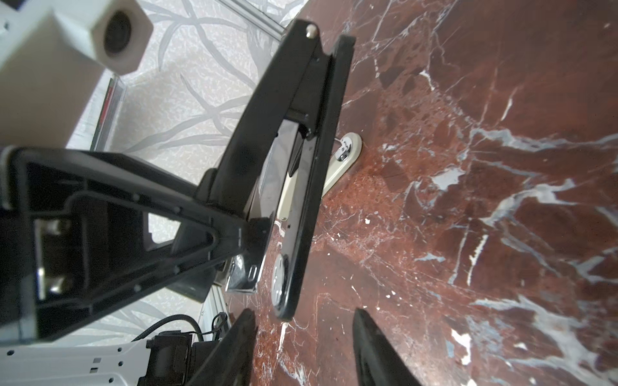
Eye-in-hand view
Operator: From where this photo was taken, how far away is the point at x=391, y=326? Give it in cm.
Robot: I'd estimate 17.4 centimeters.
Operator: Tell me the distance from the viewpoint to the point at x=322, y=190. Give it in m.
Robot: The depth is 0.112 meters.
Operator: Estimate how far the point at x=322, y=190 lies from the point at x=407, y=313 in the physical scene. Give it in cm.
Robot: Around 12.5 centimeters.
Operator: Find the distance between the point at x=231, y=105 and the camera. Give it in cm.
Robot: 67.4 centimeters, roughly.
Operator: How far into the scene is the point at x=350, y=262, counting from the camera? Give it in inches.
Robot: Around 8.9 inches.
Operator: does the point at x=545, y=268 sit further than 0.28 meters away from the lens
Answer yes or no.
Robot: No
